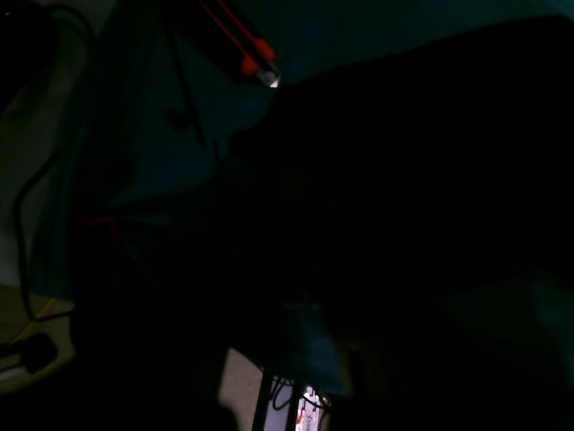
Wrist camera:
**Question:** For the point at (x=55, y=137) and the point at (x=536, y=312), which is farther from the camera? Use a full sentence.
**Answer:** Out of the point at (x=55, y=137) and the point at (x=536, y=312), the one further from the camera is the point at (x=536, y=312).

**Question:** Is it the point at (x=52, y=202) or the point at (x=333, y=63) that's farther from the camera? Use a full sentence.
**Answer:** Of the point at (x=52, y=202) and the point at (x=333, y=63), the more remote from the camera is the point at (x=333, y=63).

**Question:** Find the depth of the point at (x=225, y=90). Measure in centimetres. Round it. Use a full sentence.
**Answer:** The point at (x=225, y=90) appears at a camera distance of 26 cm.

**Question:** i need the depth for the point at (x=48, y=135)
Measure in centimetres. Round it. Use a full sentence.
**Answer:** The point at (x=48, y=135) has a depth from the camera of 22 cm.

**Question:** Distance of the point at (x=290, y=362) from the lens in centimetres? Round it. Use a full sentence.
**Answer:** Measured from the camera, the point at (x=290, y=362) is 21 cm away.

